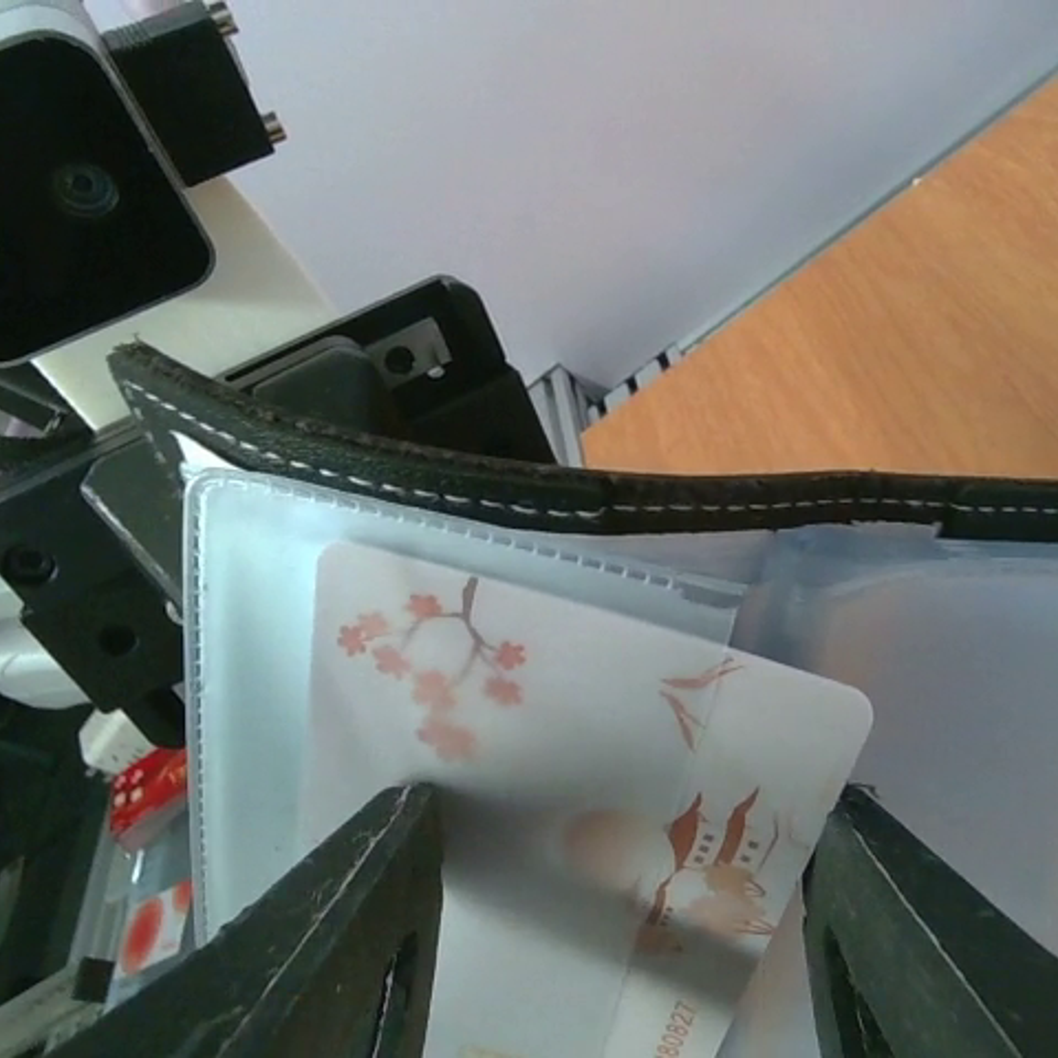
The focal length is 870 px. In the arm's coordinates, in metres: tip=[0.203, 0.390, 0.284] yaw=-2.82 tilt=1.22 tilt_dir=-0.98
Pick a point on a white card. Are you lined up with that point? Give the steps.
White card: pixel (644, 776)
Spot straight below the gripper: (621, 829)
Gap right in the picture ≈ 0.007 m
Gap up in the picture ≈ 0.003 m
Picture right, in the arm's axes = (cos(yaw), sin(yaw)) = (cos(-2.82), sin(-2.82)) = (-0.949, -0.316)
Picture up, in the arm's axes = (-sin(yaw), cos(yaw)) = (0.316, -0.949)
Move = gap right * picture right + gap up * picture up = 0.007 * (-0.949, -0.316) + 0.003 * (0.316, -0.949) = (-0.006, -0.005) m
Goal = tip + move = (0.203, 0.390) + (-0.006, -0.005) = (0.197, 0.385) m
Length of the move = sqrt((-0.006)^2 + (-0.005)^2) = 0.008 m
Lined up (within 0.02 m)? 0.008 < 0.02, so yes
